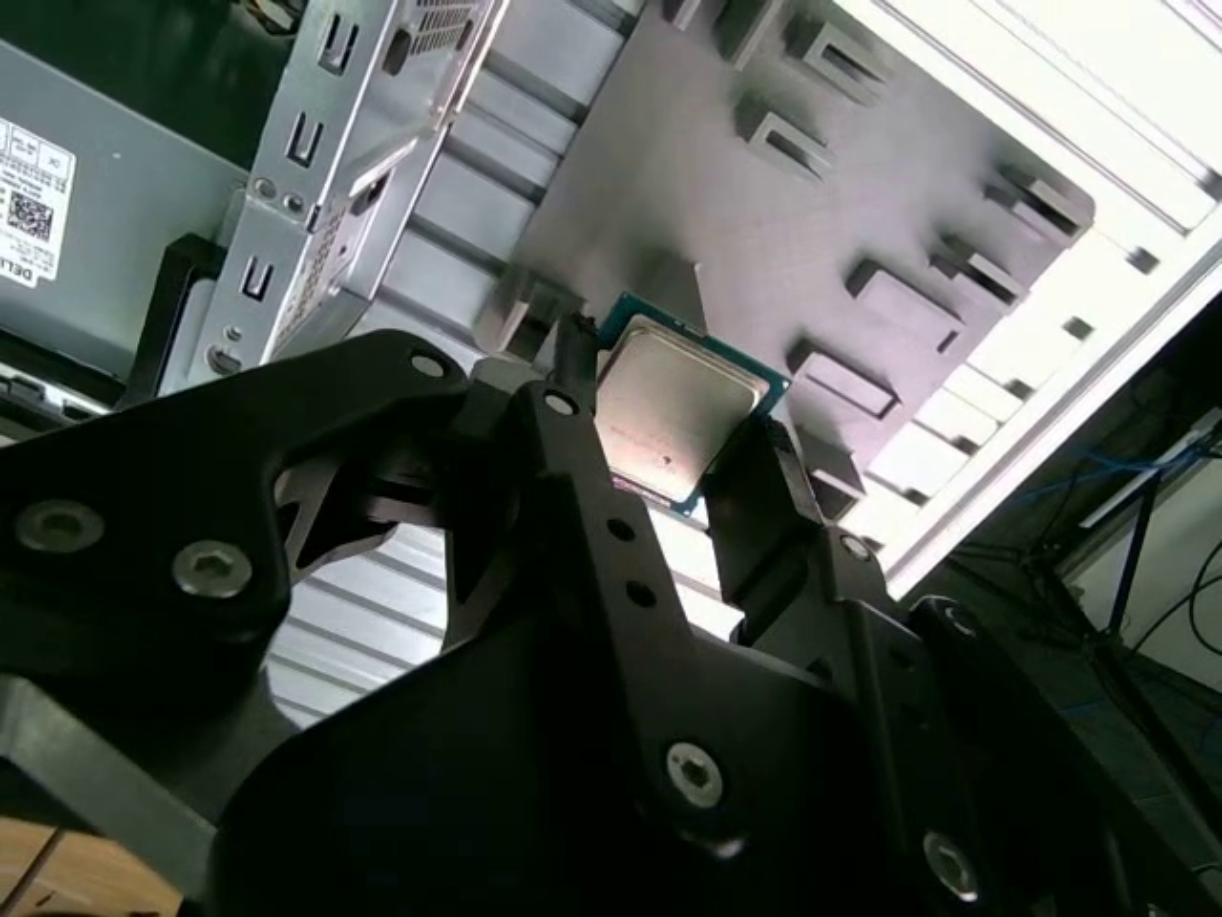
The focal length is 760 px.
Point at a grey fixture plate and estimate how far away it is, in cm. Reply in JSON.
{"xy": [663, 180], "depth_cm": 33.3}
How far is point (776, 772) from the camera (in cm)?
7.4
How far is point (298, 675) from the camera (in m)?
0.51
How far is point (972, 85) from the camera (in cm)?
31.4
